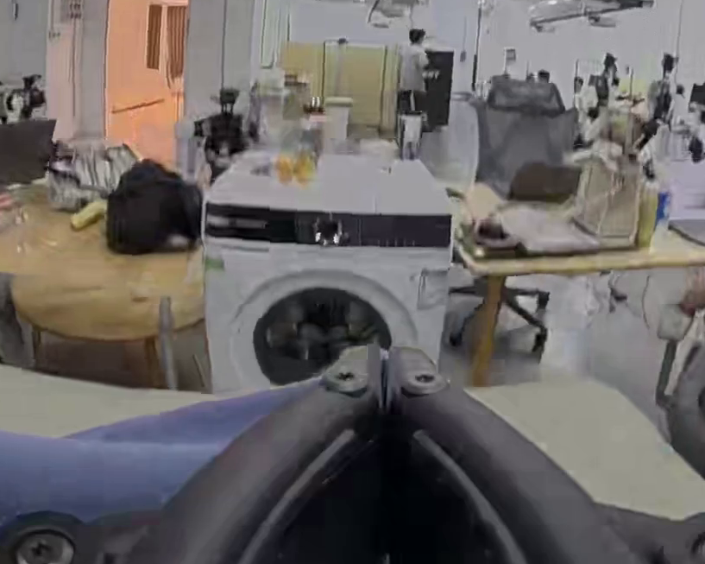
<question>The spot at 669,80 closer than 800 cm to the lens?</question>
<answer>Yes</answer>
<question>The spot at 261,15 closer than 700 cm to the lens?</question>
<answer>Yes</answer>
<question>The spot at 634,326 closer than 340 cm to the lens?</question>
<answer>Yes</answer>
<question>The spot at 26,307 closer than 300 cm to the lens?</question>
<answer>Yes</answer>
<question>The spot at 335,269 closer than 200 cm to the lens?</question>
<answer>Yes</answer>
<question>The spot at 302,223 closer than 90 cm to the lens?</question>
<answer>No</answer>
